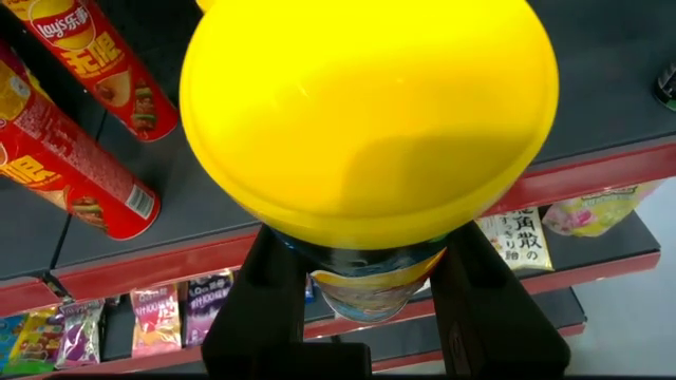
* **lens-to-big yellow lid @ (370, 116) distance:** 6.1 cm
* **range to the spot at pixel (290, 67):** 6.5 cm
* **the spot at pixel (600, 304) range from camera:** 107.5 cm
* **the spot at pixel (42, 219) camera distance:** 42.0 cm
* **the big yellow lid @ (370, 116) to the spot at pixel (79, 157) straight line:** 33.4 cm
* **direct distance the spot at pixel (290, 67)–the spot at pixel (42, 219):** 50.2 cm
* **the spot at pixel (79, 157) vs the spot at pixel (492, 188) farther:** the spot at pixel (79, 157)
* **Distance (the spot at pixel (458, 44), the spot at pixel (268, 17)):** 3.7 cm
